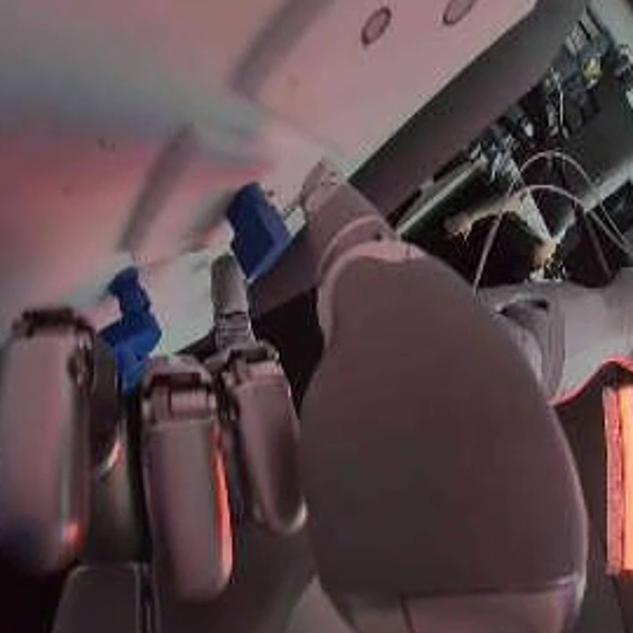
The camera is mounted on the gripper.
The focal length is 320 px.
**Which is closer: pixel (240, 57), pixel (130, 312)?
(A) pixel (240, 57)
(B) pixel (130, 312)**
A

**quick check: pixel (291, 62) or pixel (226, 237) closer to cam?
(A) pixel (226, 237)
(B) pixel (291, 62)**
B

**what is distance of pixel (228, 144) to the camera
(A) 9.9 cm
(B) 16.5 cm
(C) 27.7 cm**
A

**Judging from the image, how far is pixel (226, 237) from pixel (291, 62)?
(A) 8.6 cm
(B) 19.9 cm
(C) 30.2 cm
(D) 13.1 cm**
A

